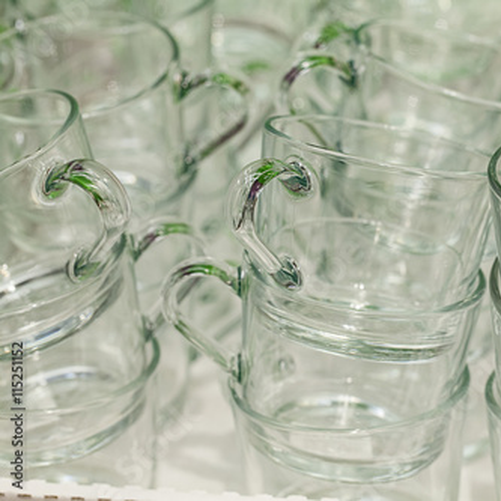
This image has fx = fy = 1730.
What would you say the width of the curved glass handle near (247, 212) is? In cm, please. 3 cm.
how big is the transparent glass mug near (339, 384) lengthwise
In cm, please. 11 cm.
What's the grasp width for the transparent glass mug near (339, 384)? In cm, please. 7 cm.
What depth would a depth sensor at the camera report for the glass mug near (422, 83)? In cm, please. 65 cm.
